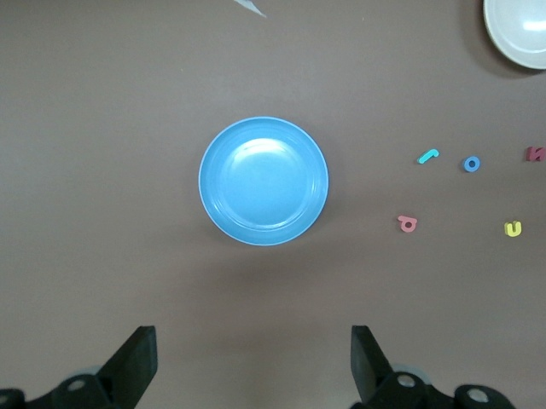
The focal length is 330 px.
Edge to edge, how wide is the blue plate at 264,181? No need to be exact.
=> about 20 cm
From this vantage point, how far off is the blue plate at 264,181? No need to be exact.
=> about 52 cm
